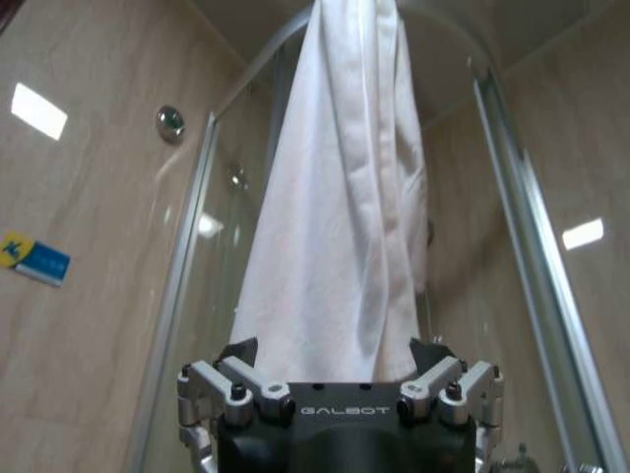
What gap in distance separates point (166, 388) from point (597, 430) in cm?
94.0

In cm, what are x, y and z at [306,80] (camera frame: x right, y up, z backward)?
(-2.8, 27.3, -72.8)

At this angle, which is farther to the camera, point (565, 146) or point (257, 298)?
point (565, 146)

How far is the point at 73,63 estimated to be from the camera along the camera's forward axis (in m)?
0.881

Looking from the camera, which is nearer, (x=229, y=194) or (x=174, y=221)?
(x=174, y=221)

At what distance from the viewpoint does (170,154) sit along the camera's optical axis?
3.448 ft

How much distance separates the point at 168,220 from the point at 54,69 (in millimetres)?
403

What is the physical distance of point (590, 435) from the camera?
585mm

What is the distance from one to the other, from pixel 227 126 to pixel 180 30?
0.336 m

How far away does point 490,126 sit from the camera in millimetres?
881

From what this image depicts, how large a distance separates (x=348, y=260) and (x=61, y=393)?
66.7 centimetres

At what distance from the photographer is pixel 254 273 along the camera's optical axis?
511mm

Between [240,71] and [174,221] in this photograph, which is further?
[240,71]

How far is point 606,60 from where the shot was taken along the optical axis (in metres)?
1.123

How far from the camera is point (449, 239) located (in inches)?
53.22

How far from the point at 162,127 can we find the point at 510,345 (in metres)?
1.294

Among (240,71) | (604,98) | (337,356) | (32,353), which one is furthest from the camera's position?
(240,71)

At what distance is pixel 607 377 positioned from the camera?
886 millimetres

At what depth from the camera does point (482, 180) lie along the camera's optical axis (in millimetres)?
1331

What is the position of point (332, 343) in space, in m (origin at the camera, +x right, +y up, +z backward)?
(0.019, -0.111, -0.455)

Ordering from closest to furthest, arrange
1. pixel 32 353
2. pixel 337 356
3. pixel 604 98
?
pixel 337 356
pixel 32 353
pixel 604 98

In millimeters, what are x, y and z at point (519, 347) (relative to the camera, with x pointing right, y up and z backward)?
(677, -273, -1069)

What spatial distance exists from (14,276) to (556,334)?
115.5 cm
